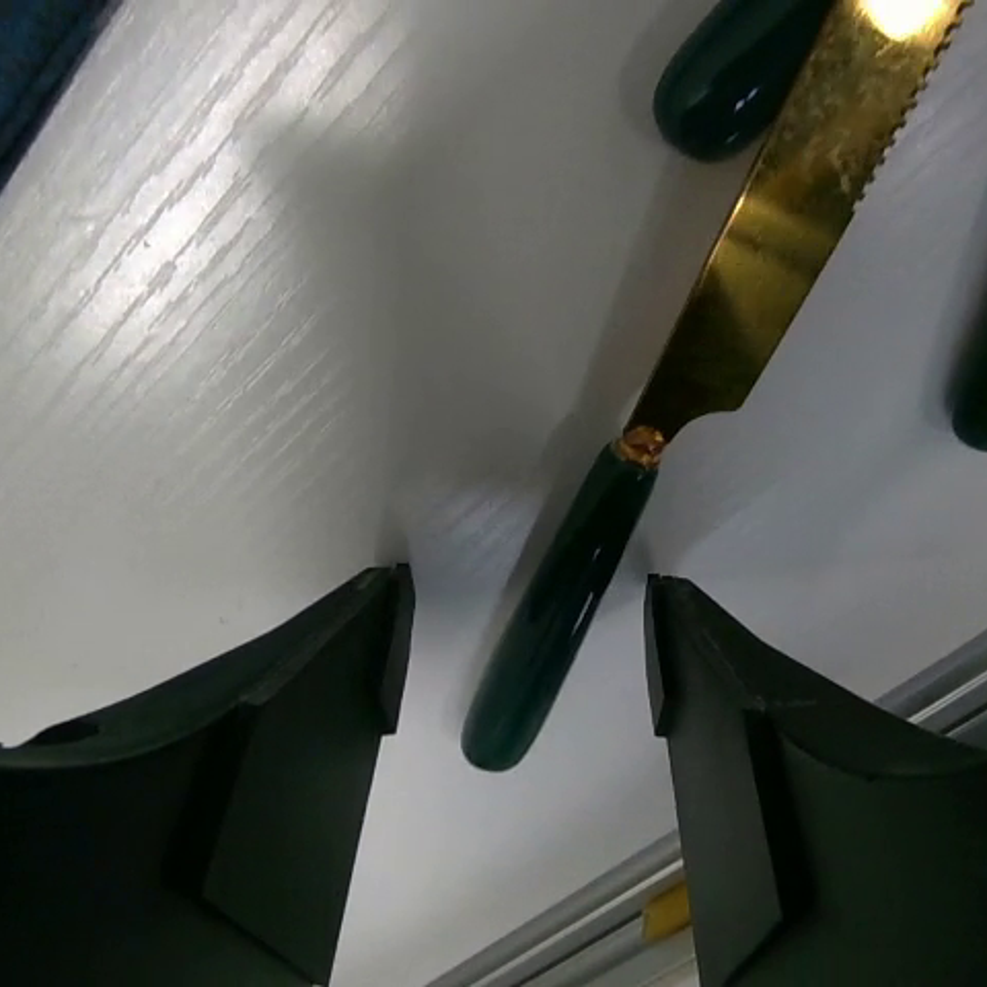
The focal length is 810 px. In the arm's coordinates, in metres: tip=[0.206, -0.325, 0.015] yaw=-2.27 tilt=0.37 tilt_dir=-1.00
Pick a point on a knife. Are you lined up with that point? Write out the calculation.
Knife: pixel (876, 50)
Where the gripper would land: (522, 591)
Error right in the image: about 0.044 m
Error up in the image: about 0.088 m
Image right, in the arm's axes = (cos(yaw), sin(yaw)) = (cos(-2.27), sin(-2.27)) = (-0.644, -0.765)
Image up, in the arm's axes = (-sin(yaw), cos(yaw)) = (0.765, -0.644)
Move = error right * image right + error up * image up = 0.044 * (-0.644, -0.765) + 0.088 * (0.765, -0.644) = (0.039, -0.090) m
New position = tip + move = (0.206, -0.325) + (0.039, -0.090) = (0.245, -0.415) m
Length of the move = sqrt(0.039^2 + (-0.090)^2) = 0.098 m
Lined up (within 0.02 m)? 0.098 >= 0.02, so no
